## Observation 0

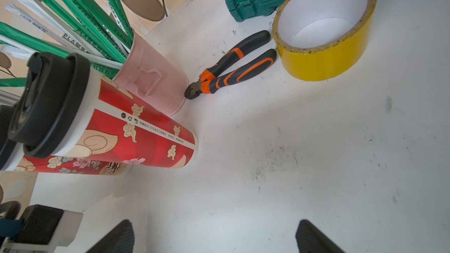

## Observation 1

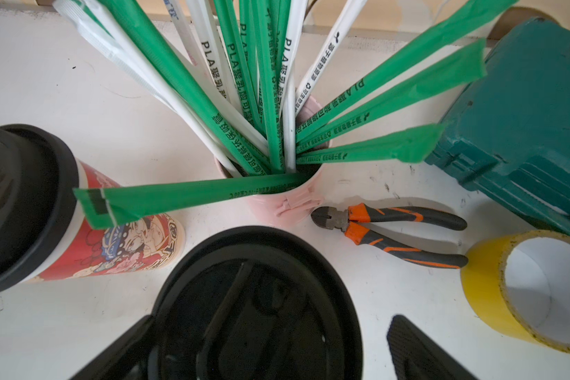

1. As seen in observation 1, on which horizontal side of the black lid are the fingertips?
Right
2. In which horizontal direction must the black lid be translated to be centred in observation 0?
Right
